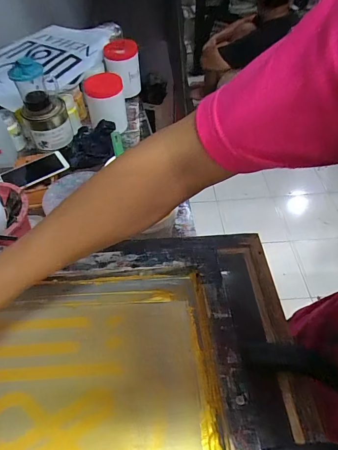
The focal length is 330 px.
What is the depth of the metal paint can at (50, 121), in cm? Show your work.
Edges: (37, 90), (55, 151)
True size ≈ 15.7 cm
Size in the image = √((55 − 37)² + (151 − 90)²) = 64 px
Distance = focal length × true size / size in the image = 330 × 15.7 / 64 = 81.0 cm
